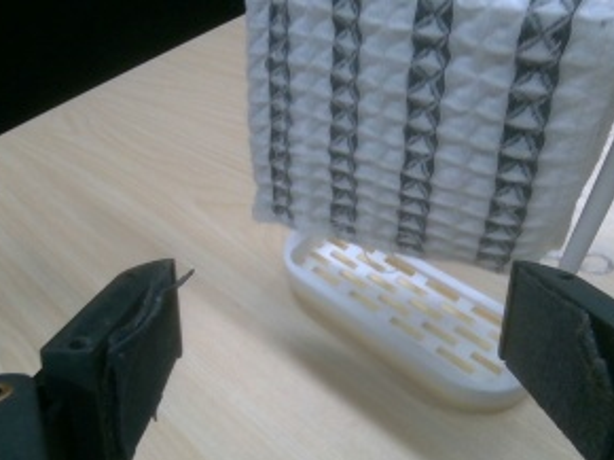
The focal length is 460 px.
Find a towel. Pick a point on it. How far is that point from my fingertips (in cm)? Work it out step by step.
Where the fingertips would meet: pixel (334, 281), depth: about 11.2 cm
Towel: pixel (435, 104), depth: about 15.5 cm
Forward = object depth - fingertip depth = 15.5 - 11.2 = 4.3 cm
Right of the fingertips: about 3.8 cm
Down from the fingertips: about -5.7 cm
Straight-line distance = sqrt(forward^2 + right^2 + down^2) = sqrt(4.3^2 + 3.8^2 + (-5.7)^2) = 8.1 cm
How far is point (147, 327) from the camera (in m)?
0.077
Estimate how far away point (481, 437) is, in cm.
22.8
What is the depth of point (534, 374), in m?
0.090
